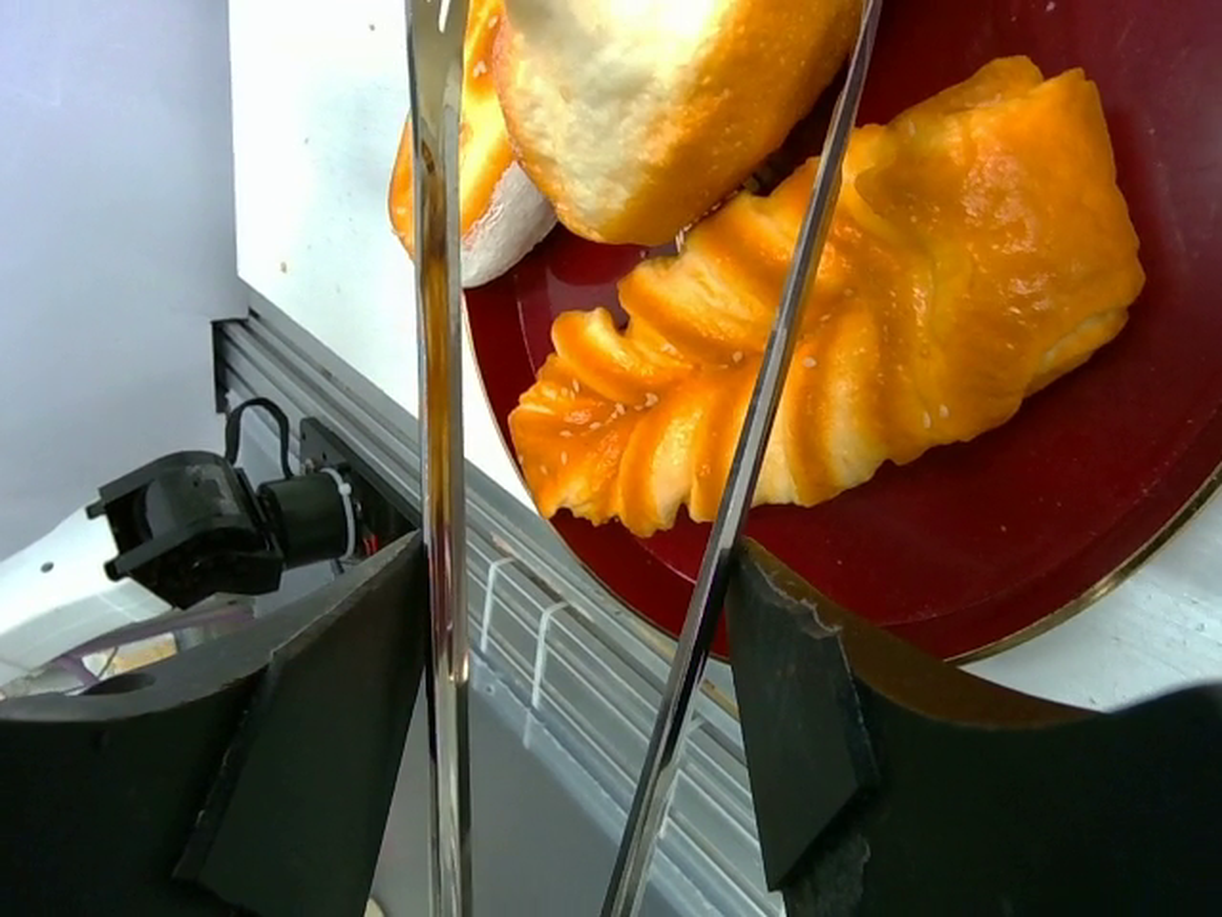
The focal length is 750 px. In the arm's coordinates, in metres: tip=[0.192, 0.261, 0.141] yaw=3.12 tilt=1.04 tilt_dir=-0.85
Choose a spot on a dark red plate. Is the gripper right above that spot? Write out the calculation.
Dark red plate: at (965, 545)
Where the gripper would land: (831, 491)
Gap right in the image ≈ 0.023 m
Gap up in the image ≈ -0.016 m
Image right, in the arm's axes = (cos(yaw), sin(yaw)) = (cos(3.12), sin(3.12)) = (-1.000, 0.022)
Image up, in the arm's axes = (-sin(yaw), cos(yaw)) = (-0.022, -1.000)
Move = gap right × image right + gap up × image up = 0.023 × (-1.000, 0.022) + (-0.016) × (-0.022, -1.000) = (-0.023, 0.017) m
Target = tip + move = (0.192, 0.261) + (-0.023, 0.017) = (0.169, 0.278) m
Length of the move = √((-0.023)² + 0.017²) = 0.029 m
Lined up (within 0.02 m)? 0.029 ≥ 0.02, so no
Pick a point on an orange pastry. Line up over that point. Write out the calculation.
Orange pastry: at (982, 268)
Where the gripper would land: (831, 491)
Gap right in the image ≈ 0.039 m
Gap up in the image ≈ 0.058 m
Image right, in the arm's axes = (cos(yaw), sin(yaw)) = (cos(3.12), sin(3.12)) = (-1.000, 0.022)
Image up, in the arm's axes = (-sin(yaw), cos(yaw)) = (-0.022, -1.000)
Move = gap right × image right + gap up × image up = 0.039 × (-1.000, 0.022) + 0.058 × (-0.022, -1.000) = (-0.040, -0.057) m
Target = tip + move = (0.192, 0.261) + (-0.040, -0.057) = (0.152, 0.204) m
Length of the move = √((-0.040)² + (-0.057)²) = 0.070 m
Lined up already (within 0.02 m)? 0.070 ≥ 0.02, so no
